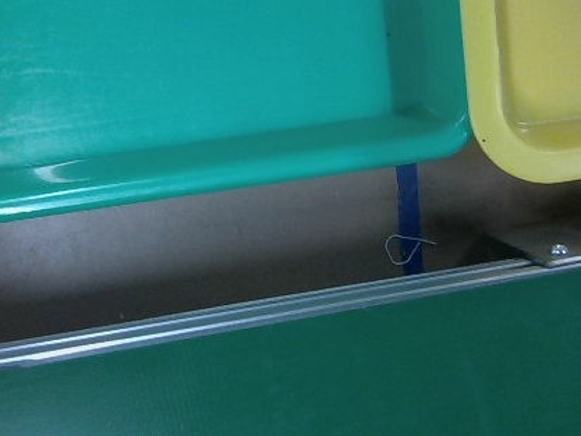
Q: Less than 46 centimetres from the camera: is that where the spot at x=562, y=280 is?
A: yes
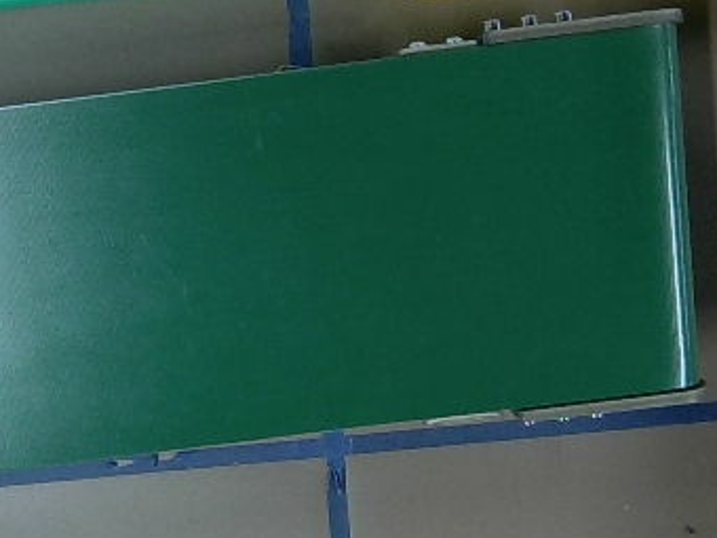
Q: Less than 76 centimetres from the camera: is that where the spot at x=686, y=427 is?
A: yes
